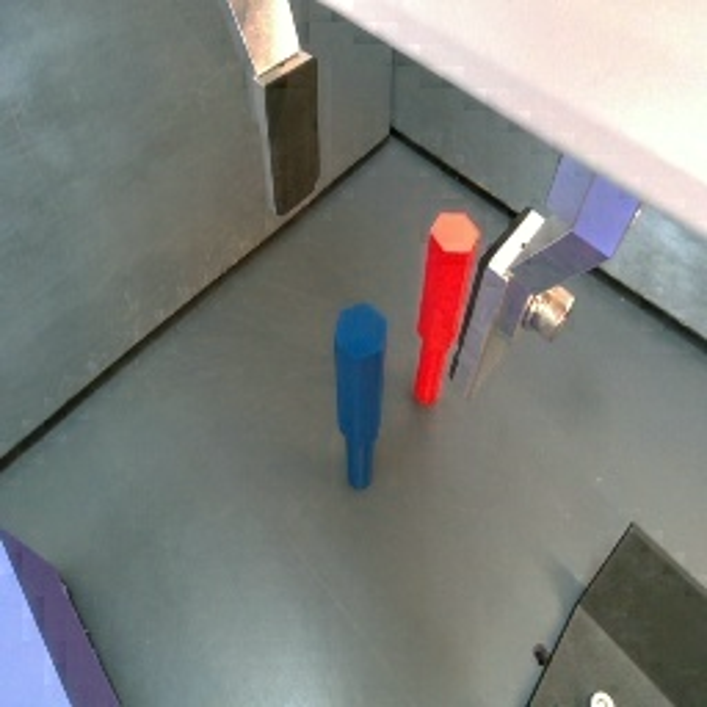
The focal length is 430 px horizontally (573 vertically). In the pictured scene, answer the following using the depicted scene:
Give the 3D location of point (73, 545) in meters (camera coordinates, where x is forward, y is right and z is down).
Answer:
(0.237, -0.150, 0.078)

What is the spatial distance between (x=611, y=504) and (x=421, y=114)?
0.282m

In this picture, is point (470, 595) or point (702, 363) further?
point (702, 363)

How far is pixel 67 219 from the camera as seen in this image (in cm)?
26.7

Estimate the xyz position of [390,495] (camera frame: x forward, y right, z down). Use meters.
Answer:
(0.248, 0.026, 0.060)

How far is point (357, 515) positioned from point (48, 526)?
0.575ft

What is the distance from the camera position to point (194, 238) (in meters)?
0.309

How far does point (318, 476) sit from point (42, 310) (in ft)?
0.607

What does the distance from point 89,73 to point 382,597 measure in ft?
0.971

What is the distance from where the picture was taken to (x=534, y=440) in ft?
0.861

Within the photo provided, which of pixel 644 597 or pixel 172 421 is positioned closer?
pixel 644 597

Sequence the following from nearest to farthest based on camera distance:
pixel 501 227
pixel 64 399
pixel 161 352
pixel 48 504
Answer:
pixel 48 504
pixel 64 399
pixel 161 352
pixel 501 227

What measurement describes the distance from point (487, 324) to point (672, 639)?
0.167 m

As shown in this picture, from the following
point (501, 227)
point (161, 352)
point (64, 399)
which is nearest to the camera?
point (64, 399)

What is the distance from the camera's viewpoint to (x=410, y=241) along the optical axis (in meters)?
0.345

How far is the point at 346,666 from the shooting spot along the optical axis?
208mm

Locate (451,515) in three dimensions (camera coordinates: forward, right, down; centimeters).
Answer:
(24.2, 6.0, 6.7)

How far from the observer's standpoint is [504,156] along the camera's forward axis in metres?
0.354

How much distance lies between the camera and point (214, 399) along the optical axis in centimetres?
28.0

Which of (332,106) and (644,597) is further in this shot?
(332,106)

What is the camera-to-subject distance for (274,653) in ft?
0.693

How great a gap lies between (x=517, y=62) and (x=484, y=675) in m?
0.207

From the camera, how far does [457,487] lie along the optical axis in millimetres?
249
